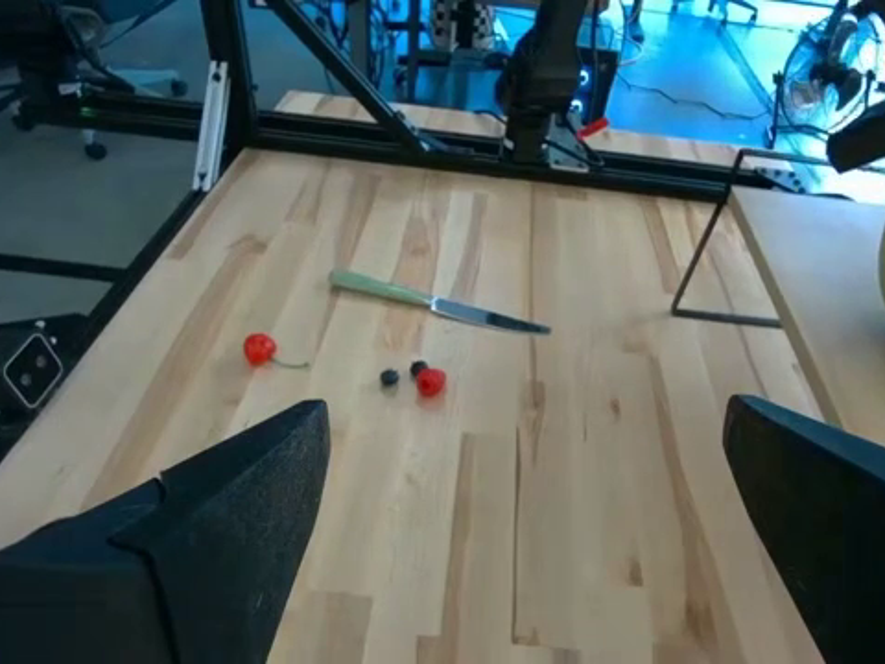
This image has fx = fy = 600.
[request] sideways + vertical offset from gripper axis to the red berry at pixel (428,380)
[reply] 2.3 inches left and 6.1 inches down.
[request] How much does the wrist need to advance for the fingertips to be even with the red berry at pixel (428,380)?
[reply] 13.7 inches.
